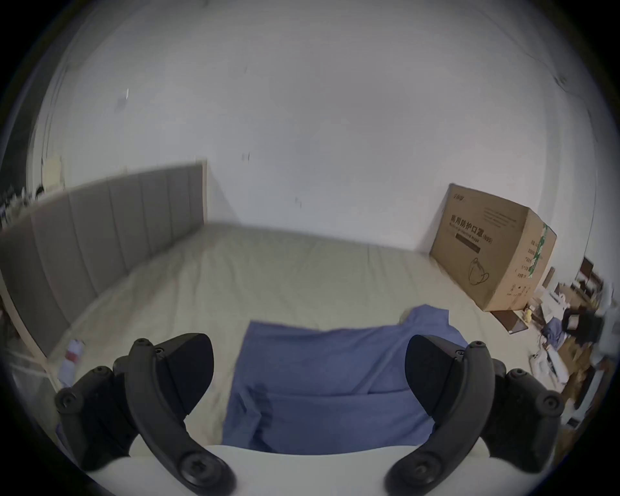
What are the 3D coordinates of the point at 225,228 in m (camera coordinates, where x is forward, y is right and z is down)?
(0.973, -0.485, -0.116)

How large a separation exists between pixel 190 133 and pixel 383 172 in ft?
3.895

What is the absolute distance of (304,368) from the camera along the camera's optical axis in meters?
0.332

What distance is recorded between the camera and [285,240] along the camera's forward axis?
920mm

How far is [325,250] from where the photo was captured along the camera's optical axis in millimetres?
885

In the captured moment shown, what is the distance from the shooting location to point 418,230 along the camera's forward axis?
104.4 cm

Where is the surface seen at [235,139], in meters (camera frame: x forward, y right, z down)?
(0.861, -0.421, -0.619)

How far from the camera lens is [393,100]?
723mm

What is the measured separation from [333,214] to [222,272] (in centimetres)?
67.8

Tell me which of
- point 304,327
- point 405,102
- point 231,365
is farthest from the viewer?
point 405,102

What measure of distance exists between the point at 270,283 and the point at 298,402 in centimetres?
38.1

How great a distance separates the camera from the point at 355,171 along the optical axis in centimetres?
92.3

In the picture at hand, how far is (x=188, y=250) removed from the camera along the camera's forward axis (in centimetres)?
68.7

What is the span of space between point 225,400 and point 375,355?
0.342 meters

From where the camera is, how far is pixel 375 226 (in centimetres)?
104.8

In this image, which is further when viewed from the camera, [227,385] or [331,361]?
[331,361]

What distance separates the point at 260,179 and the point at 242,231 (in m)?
0.309

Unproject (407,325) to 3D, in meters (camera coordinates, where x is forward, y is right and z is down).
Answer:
(0.472, 0.290, 0.231)

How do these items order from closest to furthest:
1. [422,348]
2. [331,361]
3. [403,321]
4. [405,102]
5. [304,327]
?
1. [422,348]
2. [331,361]
3. [304,327]
4. [403,321]
5. [405,102]

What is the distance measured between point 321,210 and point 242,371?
2.898 feet

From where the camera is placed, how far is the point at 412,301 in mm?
587

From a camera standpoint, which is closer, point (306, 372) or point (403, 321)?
point (306, 372)

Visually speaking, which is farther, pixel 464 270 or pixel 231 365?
pixel 464 270
